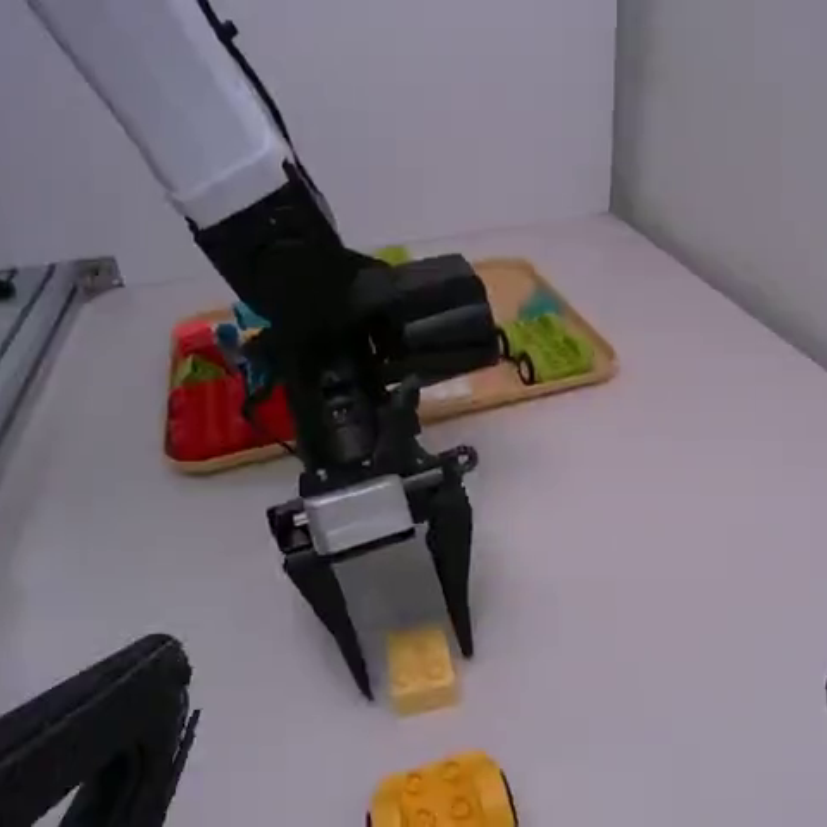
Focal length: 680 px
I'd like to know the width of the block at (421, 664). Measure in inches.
1.2 inches.

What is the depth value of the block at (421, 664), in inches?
13.4 inches.

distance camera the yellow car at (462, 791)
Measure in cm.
28.6 centimetres.

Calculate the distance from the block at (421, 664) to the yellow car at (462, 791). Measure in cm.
7.0 centimetres.

